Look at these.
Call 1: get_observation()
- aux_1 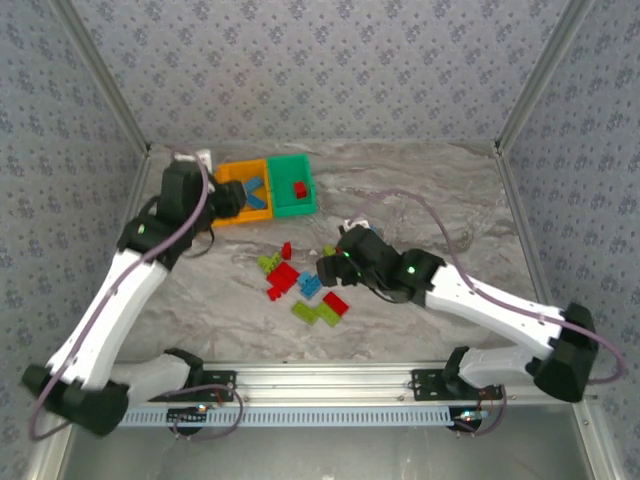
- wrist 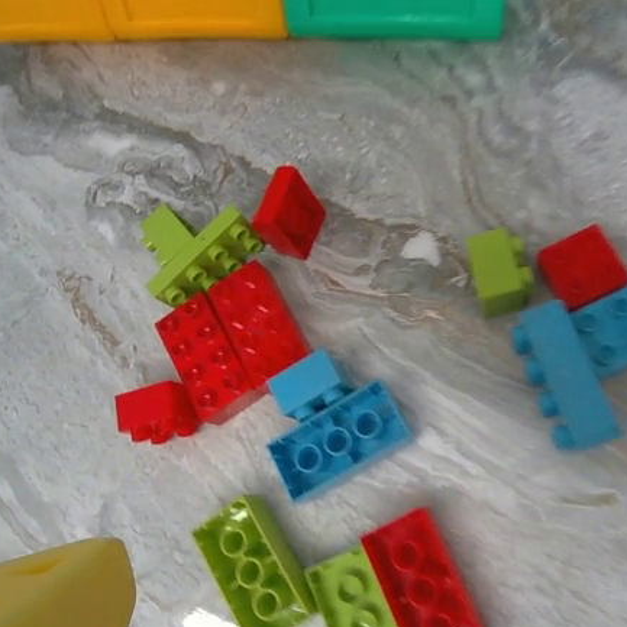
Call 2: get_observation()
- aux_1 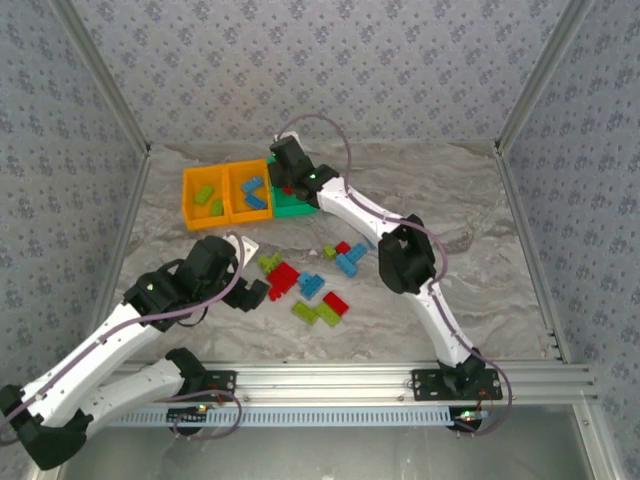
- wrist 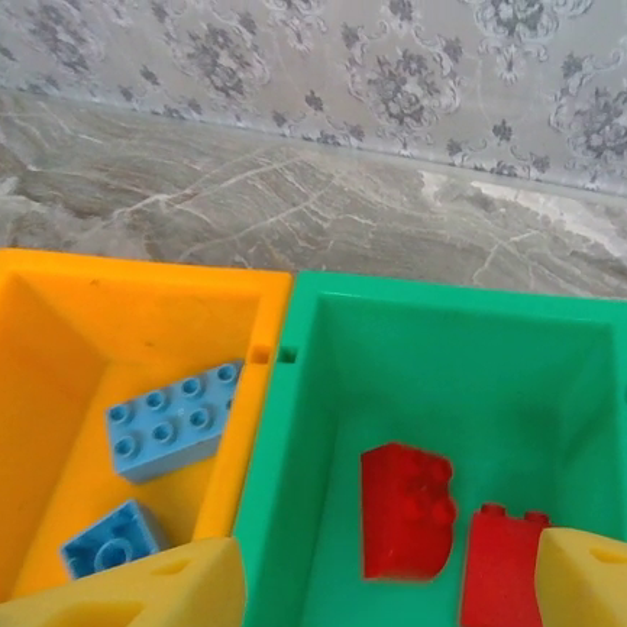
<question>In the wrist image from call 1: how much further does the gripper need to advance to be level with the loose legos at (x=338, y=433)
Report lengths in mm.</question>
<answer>156mm</answer>
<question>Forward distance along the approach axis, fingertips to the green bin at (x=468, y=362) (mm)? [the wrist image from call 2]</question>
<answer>125mm</answer>
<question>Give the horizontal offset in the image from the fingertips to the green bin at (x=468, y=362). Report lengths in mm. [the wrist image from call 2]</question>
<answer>right by 32mm</answer>
